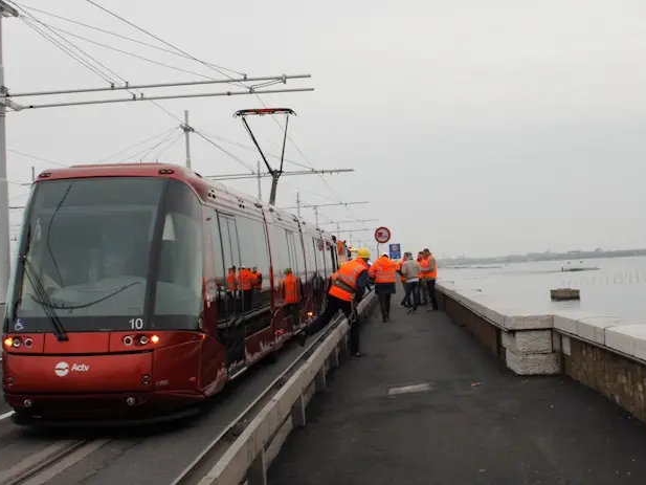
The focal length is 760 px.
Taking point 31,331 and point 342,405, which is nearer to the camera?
point 31,331

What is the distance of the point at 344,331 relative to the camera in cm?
1428

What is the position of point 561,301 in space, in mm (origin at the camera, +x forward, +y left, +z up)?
(33716, -10654, -2618)

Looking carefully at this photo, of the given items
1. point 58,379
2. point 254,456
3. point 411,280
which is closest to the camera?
point 254,456

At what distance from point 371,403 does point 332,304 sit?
5017 millimetres

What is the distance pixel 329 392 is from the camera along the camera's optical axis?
421 inches

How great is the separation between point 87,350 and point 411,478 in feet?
11.8

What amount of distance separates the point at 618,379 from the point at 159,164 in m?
5.70

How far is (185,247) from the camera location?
28.3 ft

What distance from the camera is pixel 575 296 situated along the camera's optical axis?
113ft

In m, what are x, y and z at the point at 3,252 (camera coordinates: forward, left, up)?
(20.57, 8.47, -0.28)

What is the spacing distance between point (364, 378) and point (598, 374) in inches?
158

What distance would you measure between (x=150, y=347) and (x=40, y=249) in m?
1.76

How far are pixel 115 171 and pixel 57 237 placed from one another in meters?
1.01

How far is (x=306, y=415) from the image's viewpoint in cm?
910

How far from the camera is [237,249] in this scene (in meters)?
10.9

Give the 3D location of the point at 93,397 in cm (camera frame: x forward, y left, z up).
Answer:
(778, 231, -156)

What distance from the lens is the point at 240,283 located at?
35.2ft

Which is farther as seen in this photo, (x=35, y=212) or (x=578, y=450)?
(x=35, y=212)

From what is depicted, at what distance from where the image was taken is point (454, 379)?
1099 centimetres

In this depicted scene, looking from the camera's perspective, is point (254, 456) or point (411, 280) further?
point (411, 280)

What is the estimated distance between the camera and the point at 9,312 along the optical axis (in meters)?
8.21

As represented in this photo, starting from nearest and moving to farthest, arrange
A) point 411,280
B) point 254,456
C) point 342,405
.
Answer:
point 254,456 → point 342,405 → point 411,280
